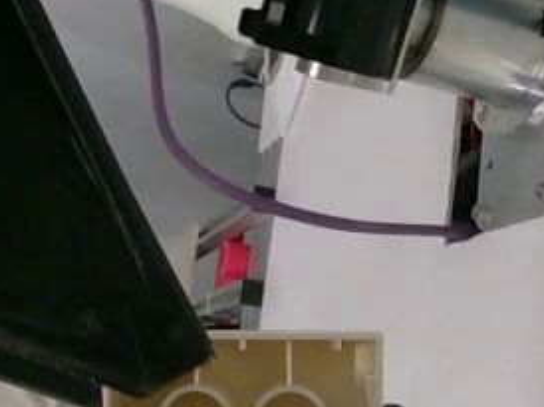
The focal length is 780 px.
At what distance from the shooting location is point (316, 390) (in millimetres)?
128

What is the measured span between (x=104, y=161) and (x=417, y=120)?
1.639ft

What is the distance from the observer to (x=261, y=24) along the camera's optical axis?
40.1cm

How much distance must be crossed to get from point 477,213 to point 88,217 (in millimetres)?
391

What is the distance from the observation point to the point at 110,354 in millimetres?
111

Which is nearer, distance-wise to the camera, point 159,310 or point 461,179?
point 159,310

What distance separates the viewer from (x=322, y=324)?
0.692 m

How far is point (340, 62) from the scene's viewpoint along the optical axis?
1.296 feet

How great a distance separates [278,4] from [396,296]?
25.2cm

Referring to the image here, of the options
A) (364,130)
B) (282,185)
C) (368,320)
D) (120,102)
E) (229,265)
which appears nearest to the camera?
(368,320)

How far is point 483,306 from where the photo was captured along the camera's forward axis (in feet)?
1.506

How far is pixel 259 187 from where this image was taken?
0.926m

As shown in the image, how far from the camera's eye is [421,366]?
51.1cm

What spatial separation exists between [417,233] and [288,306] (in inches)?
11.75

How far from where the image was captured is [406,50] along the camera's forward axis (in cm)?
41.9

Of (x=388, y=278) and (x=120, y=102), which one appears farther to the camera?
(x=120, y=102)

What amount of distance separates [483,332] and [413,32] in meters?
0.174

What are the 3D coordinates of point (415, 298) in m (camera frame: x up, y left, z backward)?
(-0.066, -0.099, -0.537)

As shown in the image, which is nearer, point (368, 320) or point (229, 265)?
point (368, 320)

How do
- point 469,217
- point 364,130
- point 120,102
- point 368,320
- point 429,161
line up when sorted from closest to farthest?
1. point 469,217
2. point 429,161
3. point 368,320
4. point 364,130
5. point 120,102

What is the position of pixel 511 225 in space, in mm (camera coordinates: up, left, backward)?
(-13, -136, -450)

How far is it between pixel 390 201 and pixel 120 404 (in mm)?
499

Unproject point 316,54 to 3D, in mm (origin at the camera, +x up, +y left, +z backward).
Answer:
(72, -22, -397)
